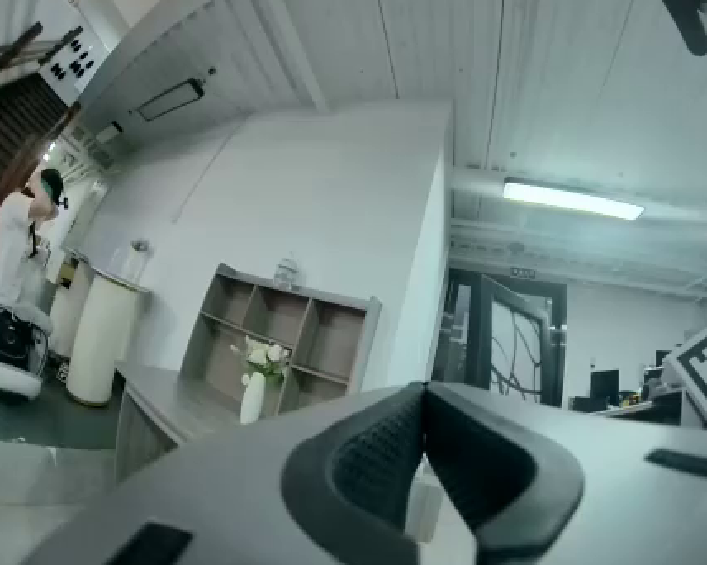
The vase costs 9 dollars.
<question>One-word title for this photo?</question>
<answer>Indoors</answer>
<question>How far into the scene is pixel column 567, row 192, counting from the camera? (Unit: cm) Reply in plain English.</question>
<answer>It's about 127 centimeters away.</answer>
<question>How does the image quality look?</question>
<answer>Slightly soft, with wide-angle distortion</answer>
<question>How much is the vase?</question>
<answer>9 dollars</answer>
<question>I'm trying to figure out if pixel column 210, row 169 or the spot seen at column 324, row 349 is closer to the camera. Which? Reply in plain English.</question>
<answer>The spot seen at column 324, row 349.</answer>
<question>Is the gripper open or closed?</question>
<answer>Closed, tips together</answer>
